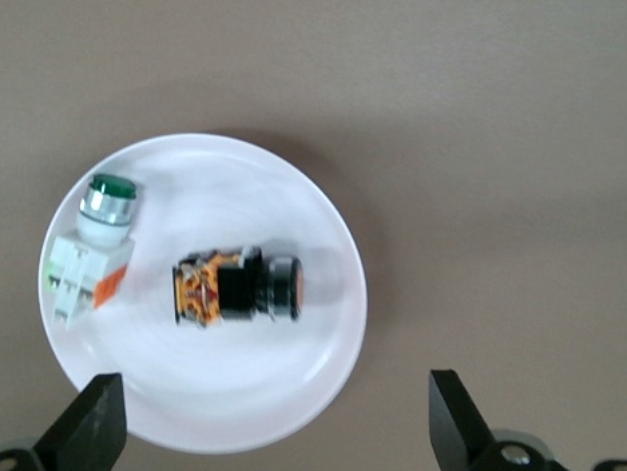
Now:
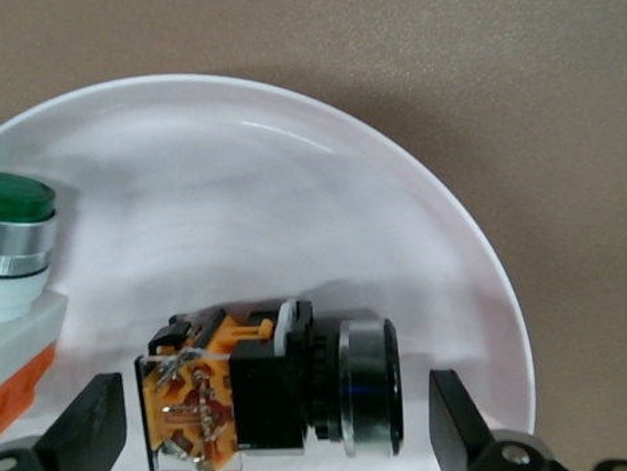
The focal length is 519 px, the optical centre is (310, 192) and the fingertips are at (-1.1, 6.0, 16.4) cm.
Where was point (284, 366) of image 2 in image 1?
[243, 272]
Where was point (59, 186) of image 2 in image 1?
[137, 183]
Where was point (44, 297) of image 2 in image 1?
[126, 239]
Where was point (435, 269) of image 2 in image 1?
[324, 236]
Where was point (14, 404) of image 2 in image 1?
[108, 290]
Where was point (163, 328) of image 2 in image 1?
[185, 256]
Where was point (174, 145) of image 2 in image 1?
[195, 165]
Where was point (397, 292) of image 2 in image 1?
[305, 246]
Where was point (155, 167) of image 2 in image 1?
[185, 175]
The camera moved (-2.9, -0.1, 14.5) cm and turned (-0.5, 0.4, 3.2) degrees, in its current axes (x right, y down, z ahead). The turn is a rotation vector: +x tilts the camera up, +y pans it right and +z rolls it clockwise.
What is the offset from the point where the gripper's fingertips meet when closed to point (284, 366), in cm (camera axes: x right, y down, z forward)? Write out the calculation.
Match in image 1: (243, 272)
Lens distortion: small
Without the rotation = (243, 272) rotated by (0.5, -0.4, -3.2) degrees = (244, 271)
Parallax in y = 271 - 366 = -95 px
Pixels from centre = 271 - 192 = 79 px
Depth = (focal length * move down - pixels from centre * move ahead) / parallax = (519 * (-0.1) - 79 * 14.5) / (-95) = (-51.9 - 1145.5) / (-95) = -1197.4 / (-95) = 12.6 cm
Right of the camera = (x - centre x) * depth / focal length = (284 - 310) * 12.6 / 519 = -0.6 cm
Down from the camera = (y - centre y) * depth / focal length = (366 - 192) * 12.6 / 519 = 4.2 cm
From the fingertips = (right, down, depth) - fingertips = (-0.6, 4.2, 12.6) - (-1.1, 6.0, 16.4) = (0.5, -1.8, -3.8) cm
Would the fingertips close on that exact spot? no
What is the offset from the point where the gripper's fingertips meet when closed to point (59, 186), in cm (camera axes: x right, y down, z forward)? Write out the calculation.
Match in image 1: (137, 183)
Lens distortion: small
Without the rotation = (137, 183) rotated by (0.5, -0.4, -3.2) degrees = (133, 188)
Parallax in x = 133 - 59 = 74 px
Pixels from centre = 133 - 310 = -177 px
Depth = (focal length * move right - pixels from centre * move ahead) / parallax = (519 * (-2.9) - (-177) * 14.5) / 74 = (-1505.1 - (-2566.5)) / 74 = 1061.4 / 74 = 14.3 cm
Right of the camera = (x - centre x) * depth / focal length = (59 - 310) * 14.3 / 519 = -6.9 cm
Down from the camera = (y - centre y) * depth / focal length = (186 - 192) * 14.3 / 519 = -0.2 cm
From the fingertips = (right, down, depth) - fingertips = (-6.9, -0.2, 14.3) - (-1.1, 6.0, 16.4) = (-5.8, -6.2, -2.1) cm
Would the fingertips close on that exact spot? no
